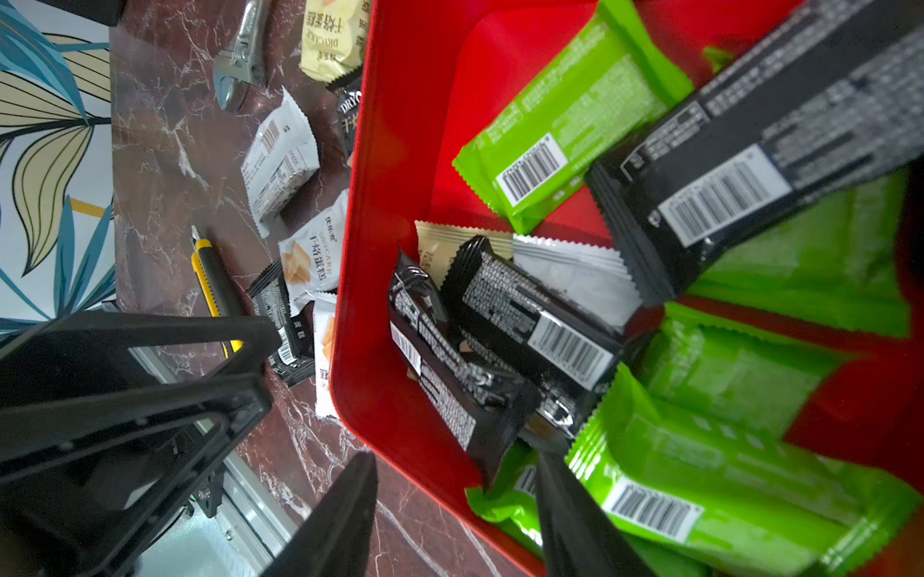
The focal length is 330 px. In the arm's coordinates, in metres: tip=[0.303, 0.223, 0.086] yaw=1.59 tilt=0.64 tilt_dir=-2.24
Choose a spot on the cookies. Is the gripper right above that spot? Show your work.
Cookies: pixel (530, 319)
Spot straight below the gripper: (487, 433)
Gap right in the picture ~ 0.008 m
Gap up in the picture ~ 0.036 m
Picture right, in the arm's axes = (cos(yaw), sin(yaw)) = (cos(1.59), sin(1.59)) = (-0.019, 1.000)
Picture up, in the arm's axes = (-sin(yaw), cos(yaw)) = (-1.000, -0.019)
Move = gap right * picture right + gap up * picture up = 0.008 * (-0.019, 1.000) + 0.036 * (-1.000, -0.019) = (-0.036, 0.007) m
Goal = tip + move = (0.303, 0.223) + (-0.036, 0.007) = (0.267, 0.230) m
Length of the move = sqrt((-0.036)**2 + 0.007**2) = 0.037 m
Lined up (within 0.02 m)? 0.037 >= 0.02, so no
